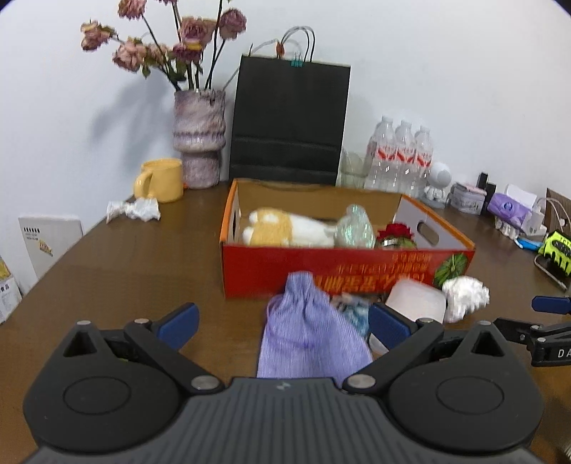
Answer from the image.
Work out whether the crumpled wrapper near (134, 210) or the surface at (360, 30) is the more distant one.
surface at (360, 30)

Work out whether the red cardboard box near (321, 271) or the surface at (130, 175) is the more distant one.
surface at (130, 175)

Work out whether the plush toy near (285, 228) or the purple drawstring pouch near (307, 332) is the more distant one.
plush toy

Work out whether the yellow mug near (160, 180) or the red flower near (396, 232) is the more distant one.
yellow mug

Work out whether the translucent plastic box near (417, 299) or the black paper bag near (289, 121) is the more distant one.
black paper bag

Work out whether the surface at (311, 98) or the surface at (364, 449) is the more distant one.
surface at (311, 98)

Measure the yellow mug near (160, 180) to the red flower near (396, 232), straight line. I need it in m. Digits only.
0.456

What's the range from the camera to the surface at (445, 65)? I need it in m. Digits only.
0.573

